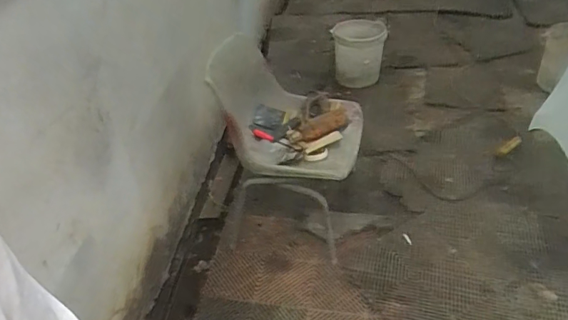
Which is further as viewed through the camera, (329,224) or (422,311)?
(329,224)

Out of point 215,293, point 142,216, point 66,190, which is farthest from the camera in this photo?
point 215,293

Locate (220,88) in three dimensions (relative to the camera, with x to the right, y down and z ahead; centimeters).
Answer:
(-20.6, -22.9, 142.7)

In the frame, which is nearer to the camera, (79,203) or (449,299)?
(79,203)

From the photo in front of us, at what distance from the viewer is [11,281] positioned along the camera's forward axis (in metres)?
0.284

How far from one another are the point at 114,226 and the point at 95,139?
0.280m

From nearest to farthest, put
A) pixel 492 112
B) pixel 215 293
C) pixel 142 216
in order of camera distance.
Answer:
pixel 142 216 → pixel 215 293 → pixel 492 112

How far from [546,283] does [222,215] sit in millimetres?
1338

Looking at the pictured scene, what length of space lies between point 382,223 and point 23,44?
1.374 meters

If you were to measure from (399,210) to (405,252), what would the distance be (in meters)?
0.257

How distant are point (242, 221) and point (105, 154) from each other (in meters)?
0.775

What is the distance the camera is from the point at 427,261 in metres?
1.687

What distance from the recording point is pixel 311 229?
1.819 m

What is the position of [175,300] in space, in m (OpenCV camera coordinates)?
(-0.451, 0.585, 1.850)

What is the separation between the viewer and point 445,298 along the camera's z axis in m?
1.568

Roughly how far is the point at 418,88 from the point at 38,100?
196.2 cm

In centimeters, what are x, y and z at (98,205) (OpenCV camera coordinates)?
(-49.7, 12.1, 118.5)

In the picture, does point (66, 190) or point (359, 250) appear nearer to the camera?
point (66, 190)

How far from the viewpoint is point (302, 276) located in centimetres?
168.6

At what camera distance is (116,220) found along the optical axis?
4.226 feet

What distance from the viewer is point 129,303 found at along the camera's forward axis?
1414 mm

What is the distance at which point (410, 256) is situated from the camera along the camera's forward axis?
5.554 ft

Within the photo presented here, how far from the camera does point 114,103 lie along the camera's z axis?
1.191 meters
